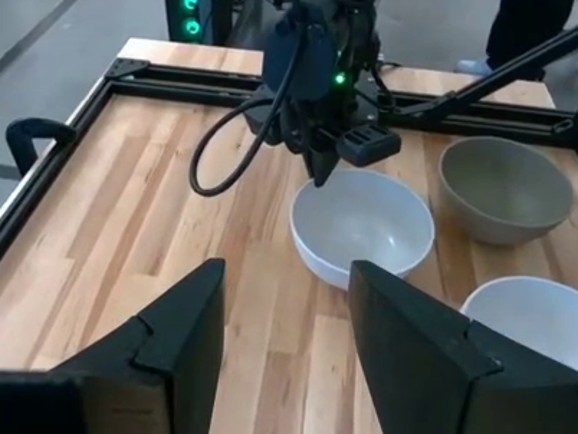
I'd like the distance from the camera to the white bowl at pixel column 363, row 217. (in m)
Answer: Roughly 0.548 metres from the viewpoint.
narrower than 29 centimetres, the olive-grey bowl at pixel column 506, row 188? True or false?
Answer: True.
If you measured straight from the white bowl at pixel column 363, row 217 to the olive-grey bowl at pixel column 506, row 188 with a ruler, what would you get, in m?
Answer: Around 0.198 metres.
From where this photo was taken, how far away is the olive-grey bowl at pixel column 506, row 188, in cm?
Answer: Roughly 58.5 centimetres from the viewpoint.
